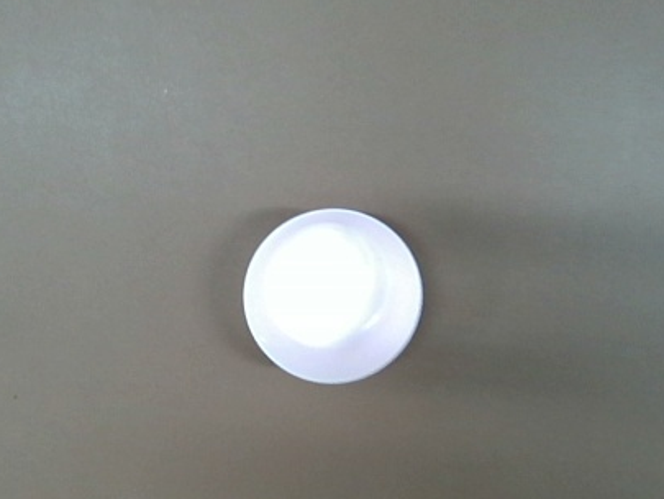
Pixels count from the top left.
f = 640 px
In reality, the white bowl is 0.123 meters wide.
